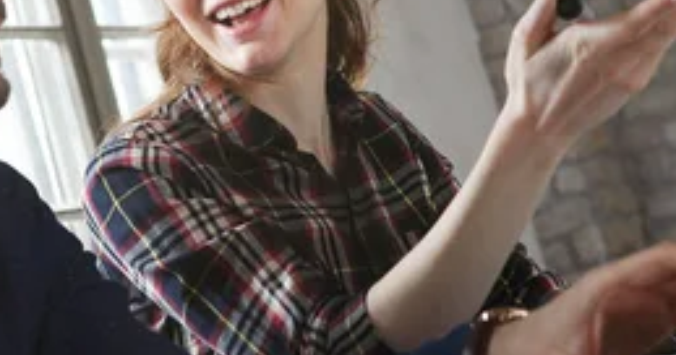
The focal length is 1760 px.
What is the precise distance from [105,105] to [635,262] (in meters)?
1.90

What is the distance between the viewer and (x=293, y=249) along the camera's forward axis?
4.95ft

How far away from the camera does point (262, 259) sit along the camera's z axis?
142cm

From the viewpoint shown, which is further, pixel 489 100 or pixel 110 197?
pixel 489 100

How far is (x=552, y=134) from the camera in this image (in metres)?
1.22

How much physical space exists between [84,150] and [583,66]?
172cm

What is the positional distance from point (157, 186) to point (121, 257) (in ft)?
0.22

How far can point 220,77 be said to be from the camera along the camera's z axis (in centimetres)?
173

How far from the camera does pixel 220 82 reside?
67.2 inches

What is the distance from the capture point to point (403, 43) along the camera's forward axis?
3.75 meters

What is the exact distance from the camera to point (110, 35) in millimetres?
2876

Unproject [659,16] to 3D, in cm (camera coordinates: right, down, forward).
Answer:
(19, -9, 102)

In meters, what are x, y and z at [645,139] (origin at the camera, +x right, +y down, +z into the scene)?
(0.79, -0.10, 4.53)

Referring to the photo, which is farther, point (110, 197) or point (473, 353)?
point (110, 197)

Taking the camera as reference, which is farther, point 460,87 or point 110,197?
point 460,87

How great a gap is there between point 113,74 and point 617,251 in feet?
6.01

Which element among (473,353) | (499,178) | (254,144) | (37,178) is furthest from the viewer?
(37,178)

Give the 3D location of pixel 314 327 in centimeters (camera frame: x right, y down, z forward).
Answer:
(-2, 12, 138)

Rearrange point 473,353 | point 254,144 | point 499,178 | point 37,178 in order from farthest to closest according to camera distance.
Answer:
1. point 37,178
2. point 254,144
3. point 499,178
4. point 473,353

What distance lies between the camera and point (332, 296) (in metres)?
1.42

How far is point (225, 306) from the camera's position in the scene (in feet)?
4.68

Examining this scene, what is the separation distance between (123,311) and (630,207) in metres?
3.38

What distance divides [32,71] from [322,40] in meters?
0.95
